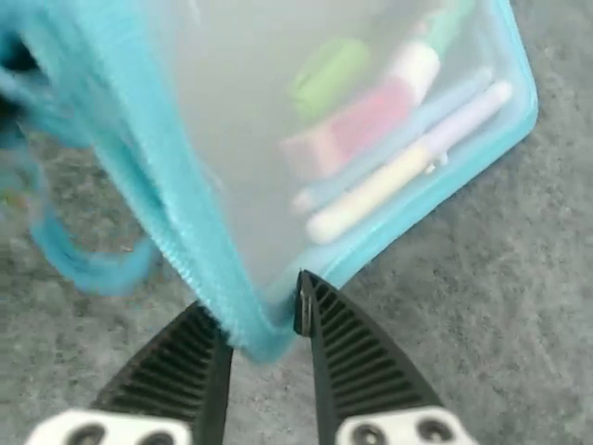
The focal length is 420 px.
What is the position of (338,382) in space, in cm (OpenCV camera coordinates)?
(0.7, 3.5, 9.1)

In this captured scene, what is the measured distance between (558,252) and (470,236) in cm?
4.9

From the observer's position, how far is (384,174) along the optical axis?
0.184m

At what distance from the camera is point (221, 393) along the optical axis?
99 mm

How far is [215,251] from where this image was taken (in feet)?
0.360

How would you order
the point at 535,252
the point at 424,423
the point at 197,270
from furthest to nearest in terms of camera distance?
the point at 535,252, the point at 197,270, the point at 424,423

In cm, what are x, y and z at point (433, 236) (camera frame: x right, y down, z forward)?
(6.2, 0.7, 20.5)

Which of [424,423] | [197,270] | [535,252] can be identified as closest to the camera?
[424,423]

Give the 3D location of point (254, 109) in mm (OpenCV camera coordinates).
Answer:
(-21, -47, 173)

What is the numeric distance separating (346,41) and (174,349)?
14.5 centimetres

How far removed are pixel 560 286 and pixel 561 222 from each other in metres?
0.033

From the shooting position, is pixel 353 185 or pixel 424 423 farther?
pixel 353 185

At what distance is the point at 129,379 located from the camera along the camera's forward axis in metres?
0.085

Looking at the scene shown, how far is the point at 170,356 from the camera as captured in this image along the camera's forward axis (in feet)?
0.307

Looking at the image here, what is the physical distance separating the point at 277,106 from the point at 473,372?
0.154 meters

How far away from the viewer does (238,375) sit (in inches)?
7.19

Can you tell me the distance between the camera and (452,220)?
0.681 feet

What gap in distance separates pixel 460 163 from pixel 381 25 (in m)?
0.071

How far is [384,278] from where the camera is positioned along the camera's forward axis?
19.9cm

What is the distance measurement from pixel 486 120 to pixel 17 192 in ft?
0.688

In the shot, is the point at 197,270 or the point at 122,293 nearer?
the point at 197,270

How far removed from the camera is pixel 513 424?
7.91 inches

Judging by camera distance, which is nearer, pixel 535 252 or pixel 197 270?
pixel 197 270
